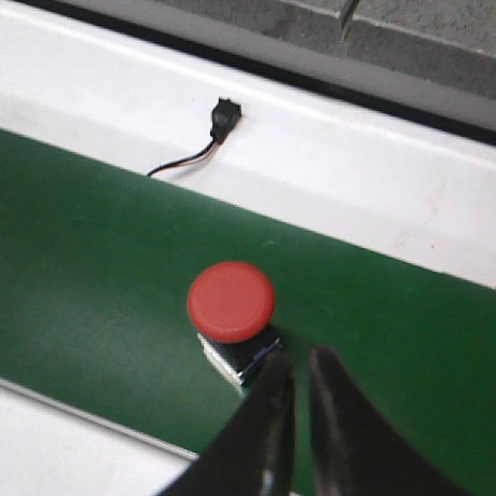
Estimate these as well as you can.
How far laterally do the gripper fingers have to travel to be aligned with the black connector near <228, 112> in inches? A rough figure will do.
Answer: left: 2 inches
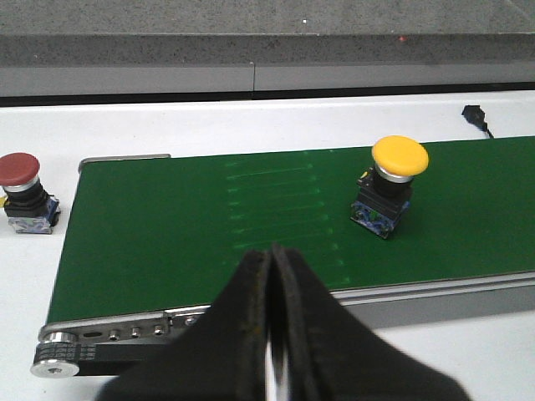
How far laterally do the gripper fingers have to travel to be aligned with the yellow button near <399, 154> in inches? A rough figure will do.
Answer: right: 4 inches
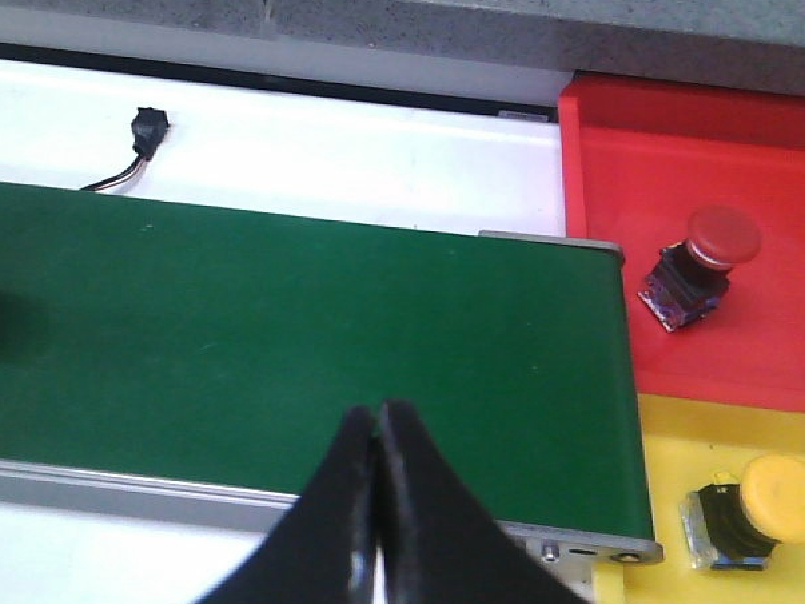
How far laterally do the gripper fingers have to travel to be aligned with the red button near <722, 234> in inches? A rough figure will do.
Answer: right: 7 inches
